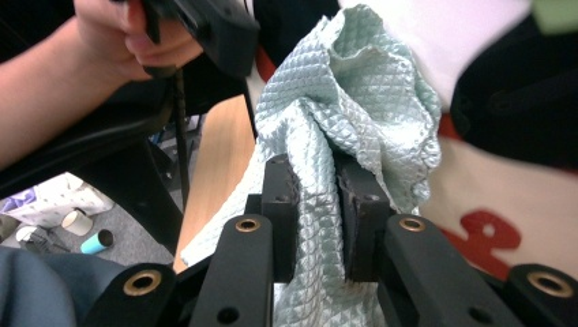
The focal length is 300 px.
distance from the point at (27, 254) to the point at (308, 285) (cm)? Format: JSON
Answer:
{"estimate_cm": 30.6}
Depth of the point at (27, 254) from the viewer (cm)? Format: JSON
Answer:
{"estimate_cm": 26.3}
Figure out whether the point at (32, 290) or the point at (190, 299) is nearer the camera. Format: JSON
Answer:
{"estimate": "point at (190, 299)"}
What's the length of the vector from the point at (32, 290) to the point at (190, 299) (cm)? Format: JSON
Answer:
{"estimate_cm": 26.4}
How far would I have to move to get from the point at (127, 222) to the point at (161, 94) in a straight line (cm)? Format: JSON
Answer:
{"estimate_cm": 120.6}
